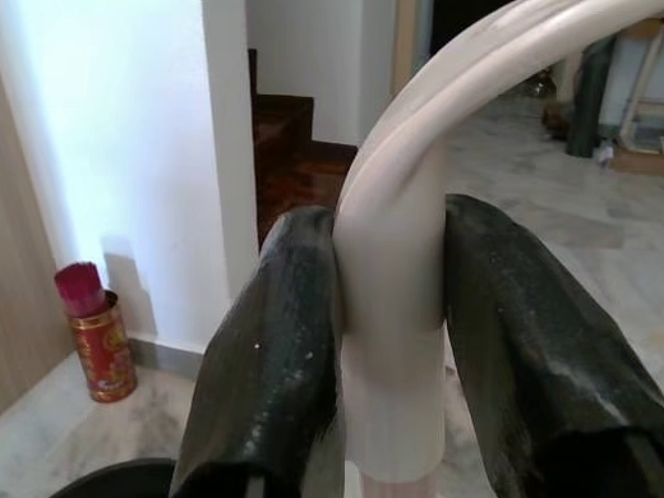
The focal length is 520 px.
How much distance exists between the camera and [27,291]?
3.592 feet

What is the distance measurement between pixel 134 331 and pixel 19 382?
249 mm

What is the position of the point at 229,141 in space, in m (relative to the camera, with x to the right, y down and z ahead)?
(-0.186, -0.197, 0.937)

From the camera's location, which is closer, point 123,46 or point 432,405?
point 432,405

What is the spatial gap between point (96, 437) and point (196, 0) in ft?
2.74

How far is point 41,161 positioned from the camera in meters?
1.02

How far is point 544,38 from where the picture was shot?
0.203ft

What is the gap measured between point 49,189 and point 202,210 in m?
0.35

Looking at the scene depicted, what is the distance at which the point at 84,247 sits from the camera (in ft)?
3.61

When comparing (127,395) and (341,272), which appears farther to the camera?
(127,395)

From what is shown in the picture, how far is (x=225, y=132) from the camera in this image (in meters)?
0.92

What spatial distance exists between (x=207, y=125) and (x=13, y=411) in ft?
2.43

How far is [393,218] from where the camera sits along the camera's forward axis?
78 millimetres

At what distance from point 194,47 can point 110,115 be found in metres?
0.22

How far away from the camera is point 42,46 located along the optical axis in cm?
89.7

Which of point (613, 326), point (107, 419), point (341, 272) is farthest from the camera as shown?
point (107, 419)

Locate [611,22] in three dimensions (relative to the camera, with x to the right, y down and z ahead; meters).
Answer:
(0.034, -0.027, 0.061)

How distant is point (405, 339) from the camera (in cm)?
9.1

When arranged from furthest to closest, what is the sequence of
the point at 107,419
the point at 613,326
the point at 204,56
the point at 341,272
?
the point at 107,419 → the point at 204,56 → the point at 341,272 → the point at 613,326

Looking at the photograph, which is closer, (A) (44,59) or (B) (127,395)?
(A) (44,59)

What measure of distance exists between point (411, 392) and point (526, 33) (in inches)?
2.59

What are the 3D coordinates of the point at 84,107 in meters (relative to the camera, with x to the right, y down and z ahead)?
(-0.448, -0.256, 0.930)

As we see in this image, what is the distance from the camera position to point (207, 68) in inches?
32.94
